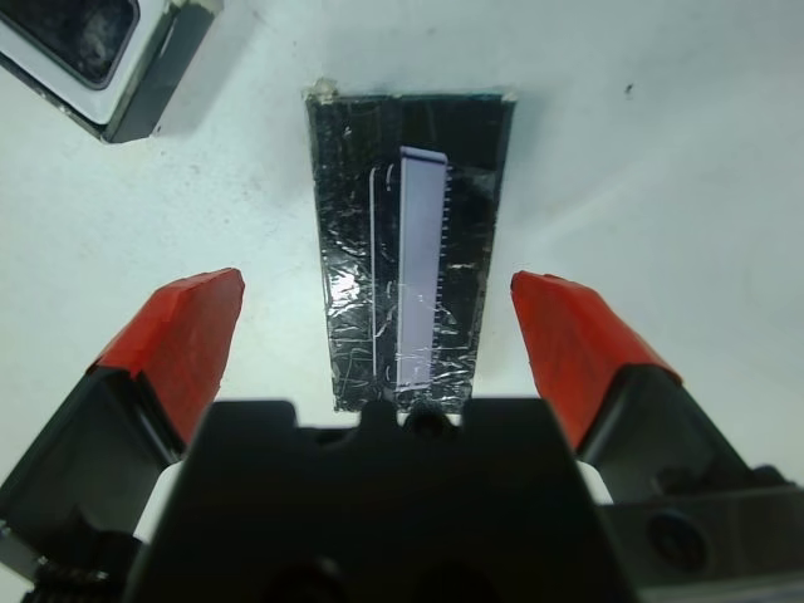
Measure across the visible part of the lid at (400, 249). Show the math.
Physical span ≈ 5.8 cm
Opposite edges: (320, 245), (490, 254)
Apparent span = √((490 − 320)² + (254 − 245)²) = 170 px
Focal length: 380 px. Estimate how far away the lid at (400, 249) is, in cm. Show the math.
Depth = focal length × physical span ÷ apparent span = 380 × 5.8 ÷ 170 = 13.0 cm
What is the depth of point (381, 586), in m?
0.040
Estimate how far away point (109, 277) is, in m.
0.175
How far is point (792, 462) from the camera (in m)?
0.199
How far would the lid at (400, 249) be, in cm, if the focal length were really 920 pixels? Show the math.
Depth = focal length × physical span ÷ apparent span = 920 × 5.8 ÷ 170 = 31.4 cm
